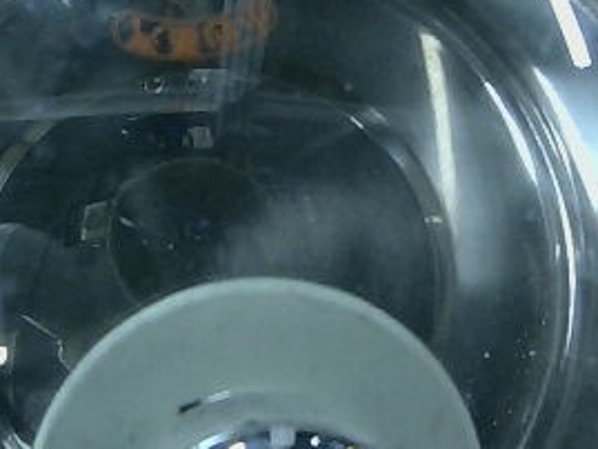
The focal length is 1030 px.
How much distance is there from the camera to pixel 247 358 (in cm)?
15.2

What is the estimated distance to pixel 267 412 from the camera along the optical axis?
144mm

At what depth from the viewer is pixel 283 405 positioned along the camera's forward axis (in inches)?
5.76

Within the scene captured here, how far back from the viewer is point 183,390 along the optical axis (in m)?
0.151

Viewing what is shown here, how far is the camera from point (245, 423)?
142mm

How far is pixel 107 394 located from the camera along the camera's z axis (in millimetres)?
153
